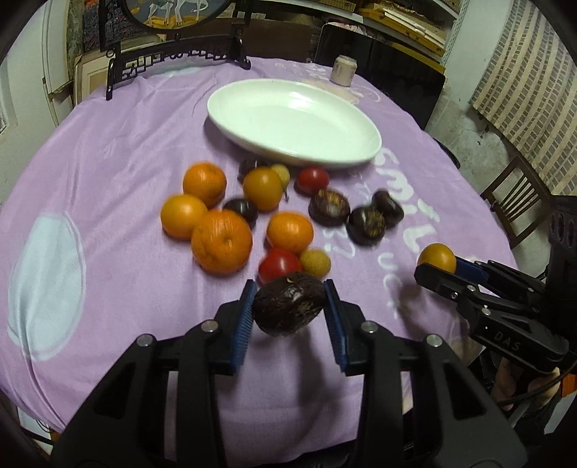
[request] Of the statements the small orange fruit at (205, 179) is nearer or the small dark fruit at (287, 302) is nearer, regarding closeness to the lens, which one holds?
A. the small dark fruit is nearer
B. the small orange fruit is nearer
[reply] A
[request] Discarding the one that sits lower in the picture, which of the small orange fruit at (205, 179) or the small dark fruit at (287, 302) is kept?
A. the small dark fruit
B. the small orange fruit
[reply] B
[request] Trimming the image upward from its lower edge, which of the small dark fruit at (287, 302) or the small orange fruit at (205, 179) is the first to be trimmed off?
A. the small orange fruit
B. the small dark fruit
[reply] B
